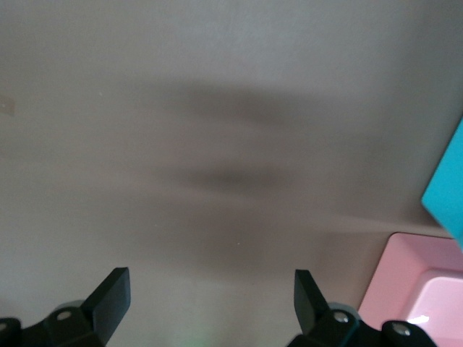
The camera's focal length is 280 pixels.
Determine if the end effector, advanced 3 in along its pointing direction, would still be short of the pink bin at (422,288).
yes
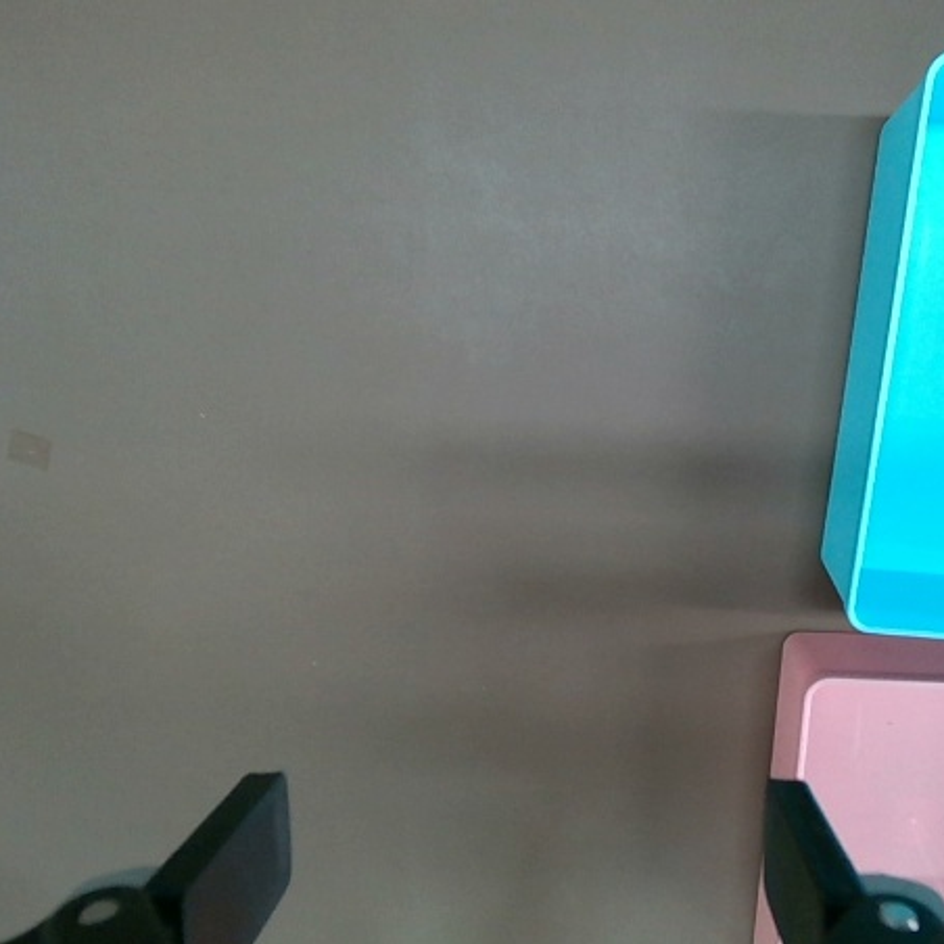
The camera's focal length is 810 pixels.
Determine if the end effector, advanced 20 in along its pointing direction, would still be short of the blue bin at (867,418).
no
